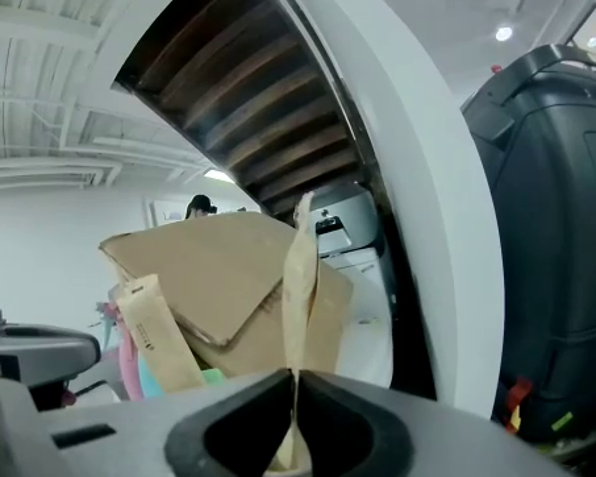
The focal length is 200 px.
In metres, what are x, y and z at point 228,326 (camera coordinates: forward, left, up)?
(0.235, 0.092, -0.112)

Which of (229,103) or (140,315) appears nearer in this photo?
(140,315)

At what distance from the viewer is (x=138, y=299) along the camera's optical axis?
146 millimetres

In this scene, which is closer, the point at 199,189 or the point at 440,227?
the point at 440,227

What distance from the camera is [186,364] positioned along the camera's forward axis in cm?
14.9

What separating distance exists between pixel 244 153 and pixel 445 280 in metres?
1.903

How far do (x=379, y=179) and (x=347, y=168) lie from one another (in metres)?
0.343

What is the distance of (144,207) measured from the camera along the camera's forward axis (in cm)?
228.1

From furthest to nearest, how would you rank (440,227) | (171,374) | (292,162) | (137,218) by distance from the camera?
(137,218) → (292,162) → (440,227) → (171,374)

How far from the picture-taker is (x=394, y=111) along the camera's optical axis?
0.394 metres

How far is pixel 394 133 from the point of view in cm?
50.3

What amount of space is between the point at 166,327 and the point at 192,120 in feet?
6.172

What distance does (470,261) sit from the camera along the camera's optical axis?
0.872 ft

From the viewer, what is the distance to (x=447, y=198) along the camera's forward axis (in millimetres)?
281

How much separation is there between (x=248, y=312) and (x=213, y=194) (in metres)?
3.385

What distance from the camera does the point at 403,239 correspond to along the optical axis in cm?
142.7

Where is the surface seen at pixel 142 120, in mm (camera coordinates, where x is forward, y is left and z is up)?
(1539, 1460, 1191)

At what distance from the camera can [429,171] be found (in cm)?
29.5

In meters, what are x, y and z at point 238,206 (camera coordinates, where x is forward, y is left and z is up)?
(3.633, 1.085, 0.611)

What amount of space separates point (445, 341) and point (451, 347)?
75 mm

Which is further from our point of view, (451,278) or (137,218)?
(137,218)

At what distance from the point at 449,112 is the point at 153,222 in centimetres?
301.0

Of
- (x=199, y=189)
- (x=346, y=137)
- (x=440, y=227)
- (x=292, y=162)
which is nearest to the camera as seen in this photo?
(x=440, y=227)
